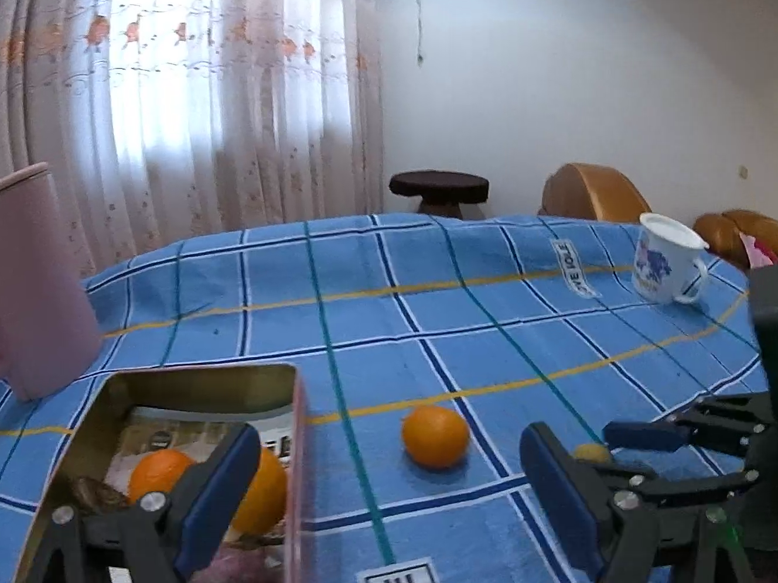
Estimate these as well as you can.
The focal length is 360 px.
[request] Between the orange near (435, 435) and the white mug near (669, 250), which is nearer the lens? Answer in a sentence.
[reply] From the camera's viewpoint, the closer of the white mug near (669, 250) and the orange near (435, 435) is the orange.
[request] What gripper opening do I need for the orange near (435, 435), in inches? Answer in a sentence.
[reply] The estimated width of the orange near (435, 435) is 1.5 inches.
